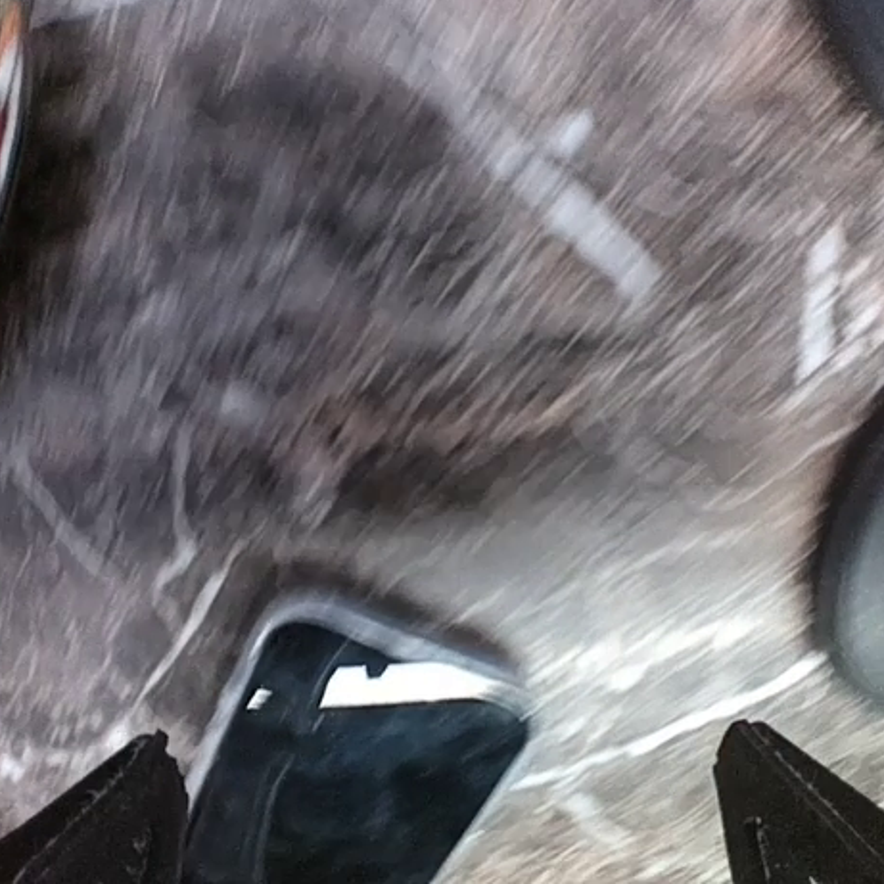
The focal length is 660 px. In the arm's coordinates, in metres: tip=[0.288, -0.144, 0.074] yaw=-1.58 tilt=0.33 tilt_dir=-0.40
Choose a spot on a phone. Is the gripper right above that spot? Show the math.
Phone: pixel (367, 739)
Spot straight below the gripper: (421, 632)
Gap right in the picture ≈ -0.014 m
Gap up in the picture ≈ -0.026 m
Picture right, in the arm's axes = (cos(yaw), sin(yaw)) = (cos(-1.58), sin(-1.58)) = (-0.009, -1.000)
Picture up, in the arm's axes = (-sin(yaw), cos(yaw)) = (1.000, -0.009)
Move = gap right * picture right + gap up * picture up = -0.014 * (-0.009, -1.000) + (-0.026) * (1.000, -0.009) = (-0.026, 0.014) m
Goal = tip + move = (0.288, -0.144) + (-0.026, 0.014) = (0.262, -0.130) m
Length of the move = sqrt((-0.026)^2 + 0.014^2) = 0.030 m
Lined up (within 0.02 m)? 0.030 >= 0.02, so no
